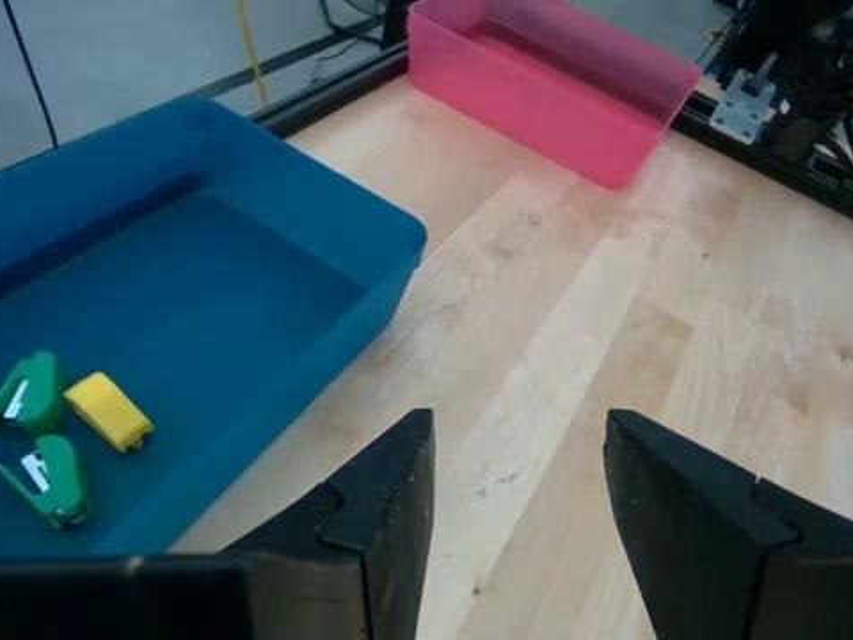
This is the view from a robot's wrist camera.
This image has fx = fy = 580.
Distance from the fingertips to the small green clip at pixel (27, 408): 26.0 cm.
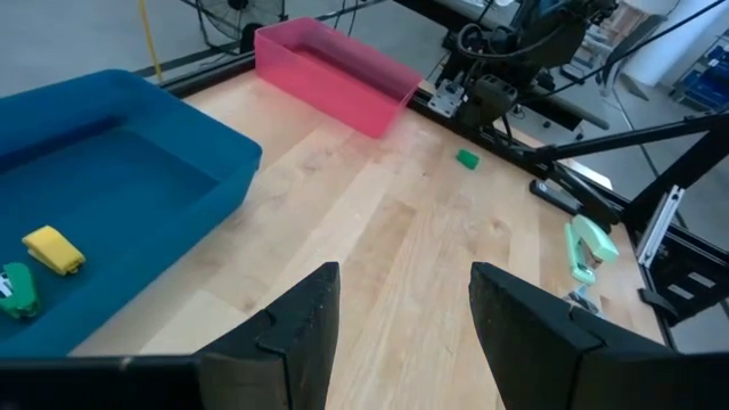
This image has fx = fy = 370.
Distance from the fingertips to the blue bin at pixel (128, 171): 37.2 cm.
